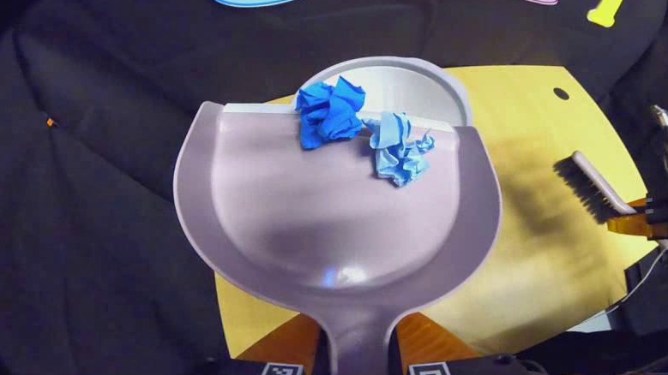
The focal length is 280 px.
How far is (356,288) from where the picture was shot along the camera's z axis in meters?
0.128

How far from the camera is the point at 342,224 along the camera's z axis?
5.64 inches

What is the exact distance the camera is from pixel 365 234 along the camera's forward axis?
142 mm

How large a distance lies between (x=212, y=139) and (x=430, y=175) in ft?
0.430

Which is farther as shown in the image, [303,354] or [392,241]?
[392,241]

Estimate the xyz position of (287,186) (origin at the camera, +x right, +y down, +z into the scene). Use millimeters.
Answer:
(-26, -1, 149)

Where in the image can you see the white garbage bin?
(420, 87)

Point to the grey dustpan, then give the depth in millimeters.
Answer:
[330,210], 146 millimeters

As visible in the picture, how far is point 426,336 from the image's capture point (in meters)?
0.093

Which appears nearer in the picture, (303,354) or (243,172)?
(303,354)

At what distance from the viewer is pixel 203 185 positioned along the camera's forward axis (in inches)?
5.40

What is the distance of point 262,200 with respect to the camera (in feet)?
0.477

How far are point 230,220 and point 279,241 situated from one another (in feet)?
0.097

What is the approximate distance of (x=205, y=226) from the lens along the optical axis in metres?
0.124

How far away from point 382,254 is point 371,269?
11mm

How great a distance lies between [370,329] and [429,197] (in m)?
0.090

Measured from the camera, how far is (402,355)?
0.081m

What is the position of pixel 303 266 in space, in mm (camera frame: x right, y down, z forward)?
(-16, 45, 133)
